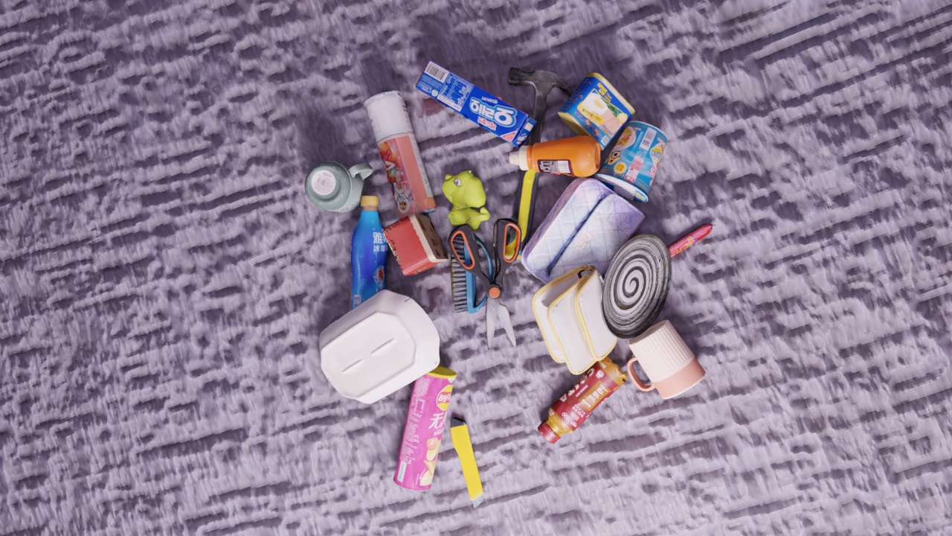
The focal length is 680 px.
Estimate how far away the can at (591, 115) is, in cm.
112.5
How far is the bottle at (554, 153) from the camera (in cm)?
111.9
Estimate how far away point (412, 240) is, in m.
1.097
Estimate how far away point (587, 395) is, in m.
1.137
